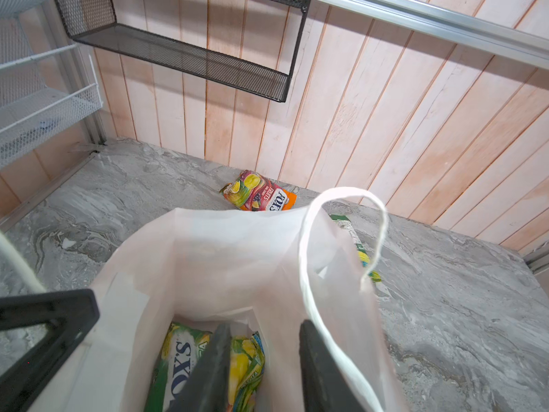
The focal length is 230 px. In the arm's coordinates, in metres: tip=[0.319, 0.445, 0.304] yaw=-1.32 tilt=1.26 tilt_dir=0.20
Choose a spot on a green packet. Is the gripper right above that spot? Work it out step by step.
Green packet: pixel (185, 342)
Spot straight below the gripper: below the picture
Gap right in the picture ≈ -0.063 m
Gap up in the picture ≈ 0.059 m
Picture right, in the arm's axes = (cos(yaw), sin(yaw)) = (cos(-1.32), sin(-1.32)) = (0.248, -0.969)
Picture up, in the arm's axes = (-sin(yaw), cos(yaw)) = (0.969, 0.248)
Move = gap right * picture right + gap up * picture up = -0.063 * (0.248, -0.969) + 0.059 * (0.969, 0.248) = (0.042, 0.076) m
Goal = tip + move = (0.319, 0.445) + (0.042, 0.076) = (0.361, 0.521) m
Distance to move = sqrt(0.042^2 + 0.076^2) = 0.087 m
Lined up (within 0.02 m)? 0.087 >= 0.02, so no
